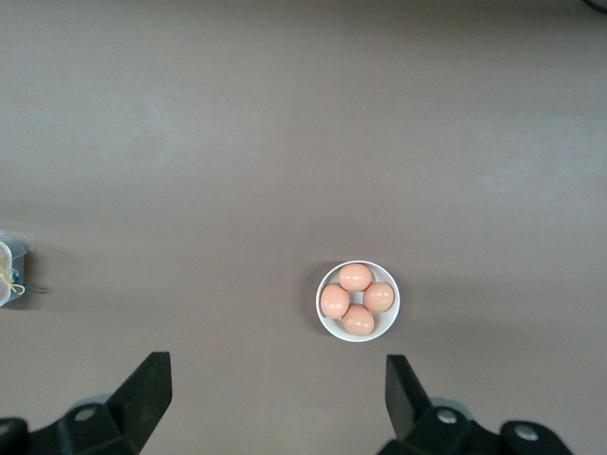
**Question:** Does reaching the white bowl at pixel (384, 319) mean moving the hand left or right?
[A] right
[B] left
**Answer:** [A]

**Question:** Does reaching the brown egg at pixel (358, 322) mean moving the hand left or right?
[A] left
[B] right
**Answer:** [B]

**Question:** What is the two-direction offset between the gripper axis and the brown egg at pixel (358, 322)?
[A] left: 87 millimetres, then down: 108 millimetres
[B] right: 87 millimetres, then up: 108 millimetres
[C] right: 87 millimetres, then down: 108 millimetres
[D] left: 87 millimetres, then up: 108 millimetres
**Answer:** [C]

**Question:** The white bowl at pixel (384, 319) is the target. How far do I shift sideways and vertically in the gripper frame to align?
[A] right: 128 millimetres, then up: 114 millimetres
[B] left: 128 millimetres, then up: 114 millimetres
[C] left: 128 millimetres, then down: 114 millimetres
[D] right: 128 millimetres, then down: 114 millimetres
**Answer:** [D]

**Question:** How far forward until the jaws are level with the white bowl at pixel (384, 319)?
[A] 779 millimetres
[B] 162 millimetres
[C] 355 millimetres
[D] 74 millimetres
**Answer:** [C]

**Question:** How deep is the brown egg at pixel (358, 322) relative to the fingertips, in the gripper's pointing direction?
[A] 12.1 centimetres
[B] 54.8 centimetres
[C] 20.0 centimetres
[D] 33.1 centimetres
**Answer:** [D]

